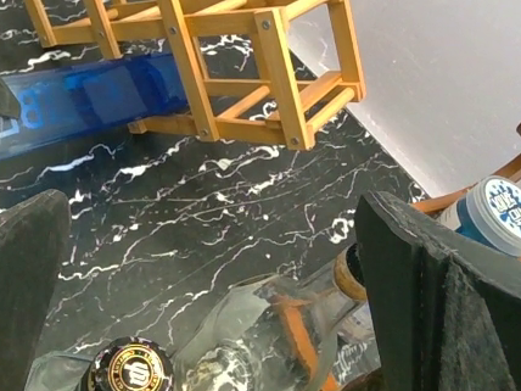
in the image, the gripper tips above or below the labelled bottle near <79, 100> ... below
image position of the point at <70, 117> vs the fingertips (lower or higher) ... higher
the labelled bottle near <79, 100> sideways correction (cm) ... left 13
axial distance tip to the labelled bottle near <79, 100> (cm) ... 24
